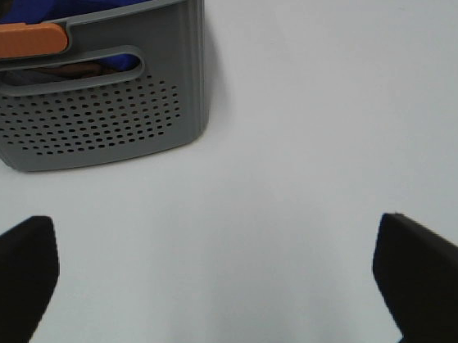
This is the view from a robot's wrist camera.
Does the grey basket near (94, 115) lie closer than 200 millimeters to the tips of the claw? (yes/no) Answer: no
